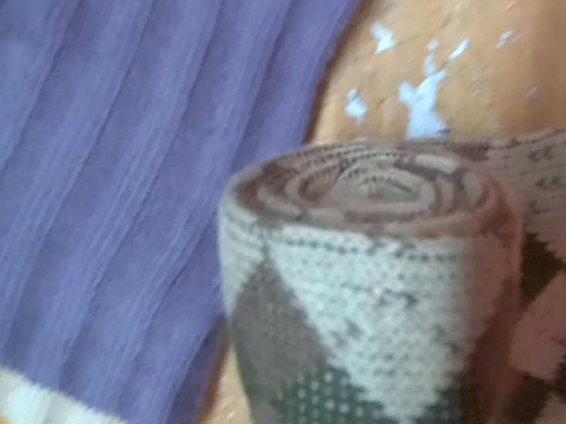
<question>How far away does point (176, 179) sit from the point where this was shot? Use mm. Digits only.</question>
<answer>120</answer>
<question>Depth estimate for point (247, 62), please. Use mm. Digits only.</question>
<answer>112</answer>
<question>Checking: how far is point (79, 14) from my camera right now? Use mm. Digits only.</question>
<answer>110</answer>
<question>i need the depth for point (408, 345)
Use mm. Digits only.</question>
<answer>61</answer>
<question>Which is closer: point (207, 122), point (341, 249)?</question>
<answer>point (341, 249)</answer>
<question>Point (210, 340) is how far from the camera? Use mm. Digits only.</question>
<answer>132</answer>
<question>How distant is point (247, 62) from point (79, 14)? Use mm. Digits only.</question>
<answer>34</answer>
